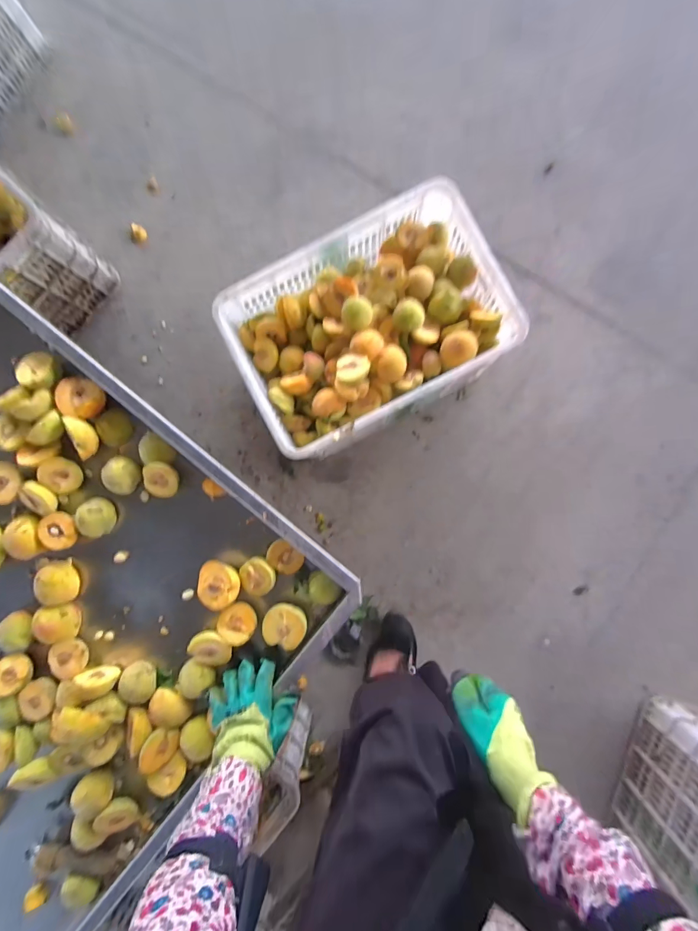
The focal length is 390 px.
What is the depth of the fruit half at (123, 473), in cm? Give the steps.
Endpoints: (120, 455), (120, 496)
True size ≈ 6.4 cm
Size in the image = 496 - 455 = 41 px
Depth = focal length · true size / size in the image = 390 · 6.4 / 41 = 60.9 cm
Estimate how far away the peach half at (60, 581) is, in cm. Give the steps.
Endpoints: (33, 583), (81, 583)
True size ≈ 7.5 cm
Size in the image = 81 - 33 = 48 px
Depth = focal length · true size / size in the image = 390 · 7.5 / 48 = 60.9 cm
